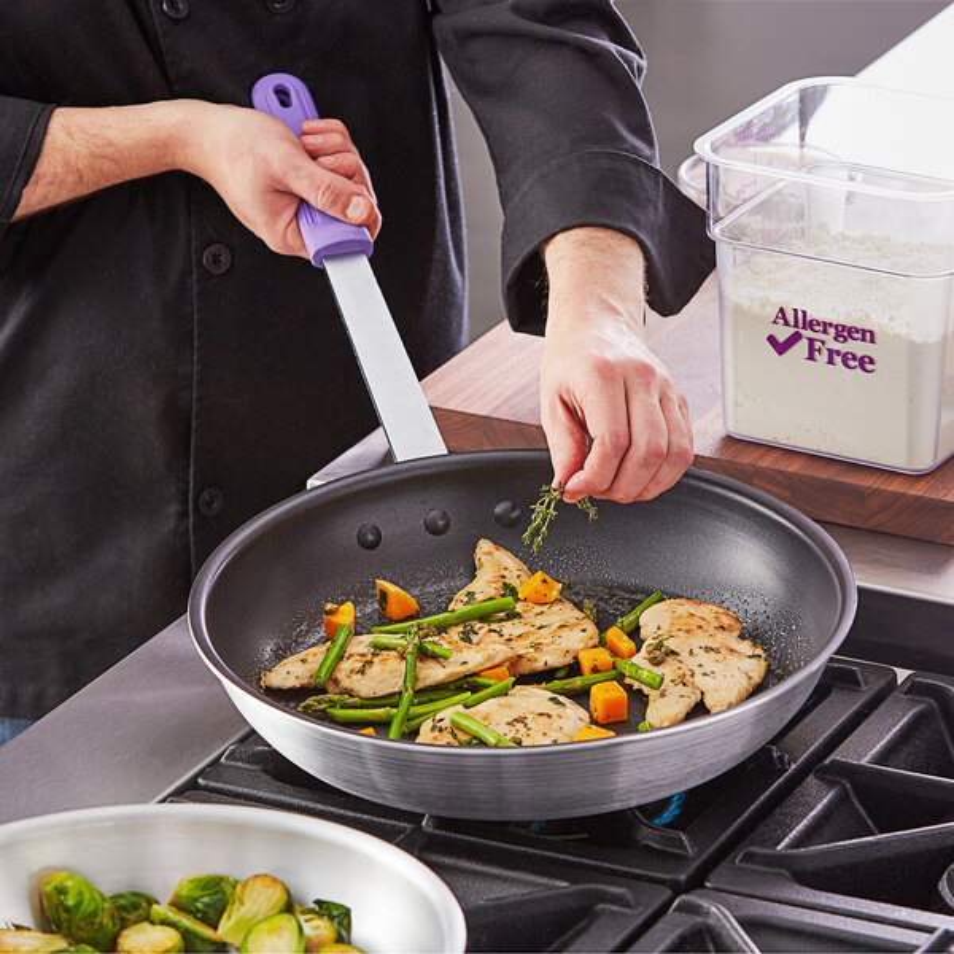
1. Determine the length of the cooked chicken breast slice at 465,641. Answer in a sentence.
Lengthwise, the cooked chicken breast slice at 465,641 comes in at around 0.17 metres.
2. Can you tell whether the cooked chicken breast slice at 465,641 is broader than 0.2 metres? True or false?
False.
3. camera to the thyme sprig distance pls
Answer in a sentence.
The depth of the thyme sprig is 1.29 metres.
